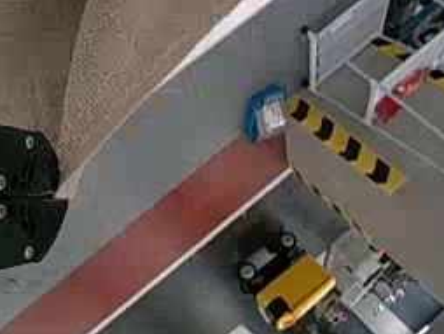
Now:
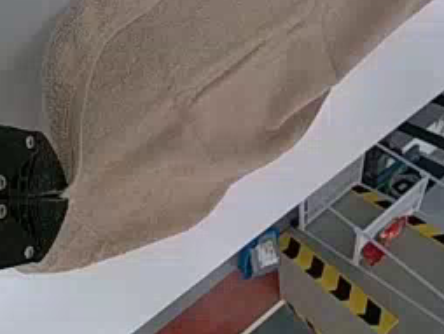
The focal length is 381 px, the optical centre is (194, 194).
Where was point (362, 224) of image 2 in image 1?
[379, 76]
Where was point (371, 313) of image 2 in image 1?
[379, 172]
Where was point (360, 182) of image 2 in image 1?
[382, 34]
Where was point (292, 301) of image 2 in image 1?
[300, 168]
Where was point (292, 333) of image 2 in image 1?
[299, 201]
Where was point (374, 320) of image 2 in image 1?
[382, 179]
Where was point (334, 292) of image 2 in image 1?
[343, 154]
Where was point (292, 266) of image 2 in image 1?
[300, 129]
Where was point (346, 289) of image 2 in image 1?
[356, 149]
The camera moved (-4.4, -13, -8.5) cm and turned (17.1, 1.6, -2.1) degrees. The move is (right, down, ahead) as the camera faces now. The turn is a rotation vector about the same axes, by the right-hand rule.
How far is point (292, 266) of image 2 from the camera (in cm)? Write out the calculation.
In image 1: (300, 129)
Lens distortion: small
With the camera's turn undone = (300, 129) rotated by (-17.1, -1.6, 2.1) degrees = (288, 247)
Shift in y = 247 − 266 = -19 px
Pixels from centre = 247 − 194 = 53 px
Depth = (focal length × move down − pixels from centre × move ahead) / shift = (381 × (-13) − 53 × (-8.5)) / (-19) = (-4953 − (-450.5)) / (-19) = -4502.5 / (-19) = 237.0 cm
